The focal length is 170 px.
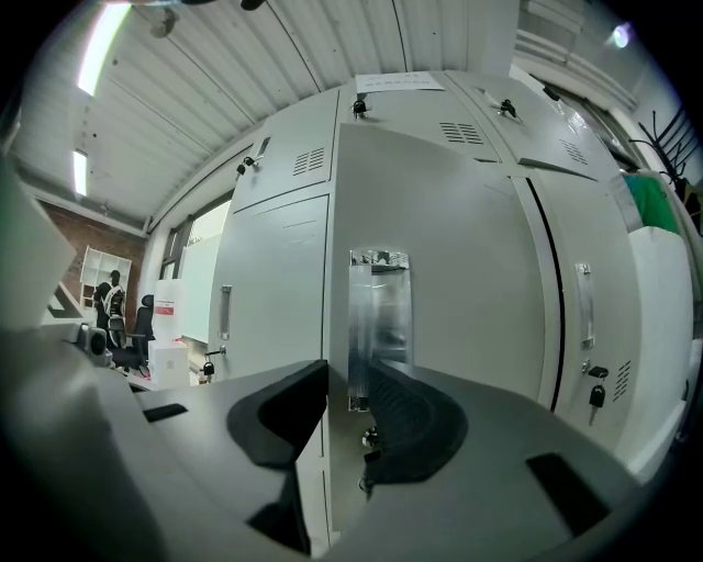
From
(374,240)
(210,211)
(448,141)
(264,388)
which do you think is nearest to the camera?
(264,388)

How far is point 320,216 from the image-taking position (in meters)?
0.25

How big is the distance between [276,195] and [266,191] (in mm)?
41

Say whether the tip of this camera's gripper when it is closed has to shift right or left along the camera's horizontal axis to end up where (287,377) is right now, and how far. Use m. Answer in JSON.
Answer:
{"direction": "left", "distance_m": 0.024}

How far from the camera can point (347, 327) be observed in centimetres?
10.4

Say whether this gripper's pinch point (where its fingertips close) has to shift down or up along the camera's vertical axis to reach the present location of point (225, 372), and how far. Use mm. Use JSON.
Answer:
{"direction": "down", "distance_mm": 136}

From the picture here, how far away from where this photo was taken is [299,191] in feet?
0.92

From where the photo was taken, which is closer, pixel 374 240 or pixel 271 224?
pixel 374 240

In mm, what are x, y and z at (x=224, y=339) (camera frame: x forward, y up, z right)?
(273, -122, -247)

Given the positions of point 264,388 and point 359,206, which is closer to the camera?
point 264,388

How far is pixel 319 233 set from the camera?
0.25 m

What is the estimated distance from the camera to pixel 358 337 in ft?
0.34

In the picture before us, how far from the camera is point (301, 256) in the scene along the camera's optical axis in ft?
0.81

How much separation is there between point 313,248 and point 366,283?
157 millimetres

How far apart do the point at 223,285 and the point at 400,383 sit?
0.37 m

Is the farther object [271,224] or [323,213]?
[271,224]

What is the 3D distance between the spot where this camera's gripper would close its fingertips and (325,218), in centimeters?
20.5

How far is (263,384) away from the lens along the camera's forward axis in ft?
0.20

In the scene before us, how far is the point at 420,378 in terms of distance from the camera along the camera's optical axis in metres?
0.07

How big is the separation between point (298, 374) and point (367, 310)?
57mm

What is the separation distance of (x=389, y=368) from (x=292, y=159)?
1.356 ft

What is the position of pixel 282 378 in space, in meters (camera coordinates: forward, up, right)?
(0.071, -0.049, -0.033)

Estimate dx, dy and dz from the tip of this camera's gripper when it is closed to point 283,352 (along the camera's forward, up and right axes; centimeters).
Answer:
(12.0, -5.9, -9.1)

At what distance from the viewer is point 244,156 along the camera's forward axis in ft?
4.14

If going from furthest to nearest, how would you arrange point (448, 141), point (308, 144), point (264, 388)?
point (308, 144) → point (448, 141) → point (264, 388)

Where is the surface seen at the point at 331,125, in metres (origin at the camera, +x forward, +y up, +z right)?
(0.303, 0.353, -0.042)

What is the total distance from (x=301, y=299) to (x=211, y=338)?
0.846 ft
